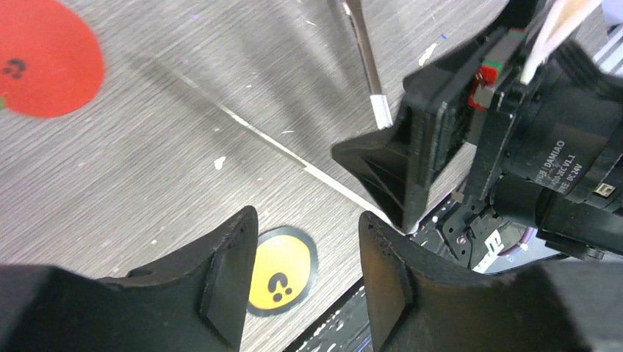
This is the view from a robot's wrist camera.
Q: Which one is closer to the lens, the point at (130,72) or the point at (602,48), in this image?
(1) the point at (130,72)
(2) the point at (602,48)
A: 1
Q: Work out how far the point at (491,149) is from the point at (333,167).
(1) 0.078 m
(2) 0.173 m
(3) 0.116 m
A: 2
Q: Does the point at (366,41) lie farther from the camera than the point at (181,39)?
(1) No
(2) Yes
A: 2
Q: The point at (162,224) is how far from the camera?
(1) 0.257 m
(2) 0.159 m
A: 1
